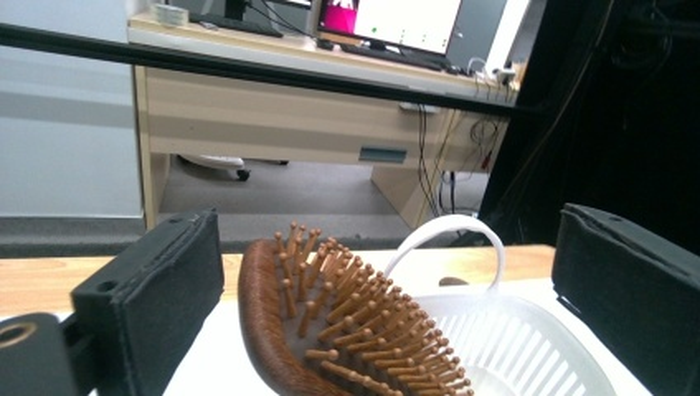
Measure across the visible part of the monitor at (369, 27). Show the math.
Physical span ≈ 62.9 cm
Edges: (317, 27), (453, 27)
Span in pixels = 453 - 317 = 136 px
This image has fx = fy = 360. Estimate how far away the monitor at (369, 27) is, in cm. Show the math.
Depth = focal length * physical span / span in pixels = 360 * 62.9 / 136 = 166.5 cm
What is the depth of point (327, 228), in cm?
161.9
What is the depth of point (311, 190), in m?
1.925
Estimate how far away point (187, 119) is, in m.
1.231
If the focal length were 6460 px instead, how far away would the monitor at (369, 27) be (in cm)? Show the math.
Depth = focal length * physical span / span in pixels = 6460 * 62.9 / 136 = 2987.8 cm
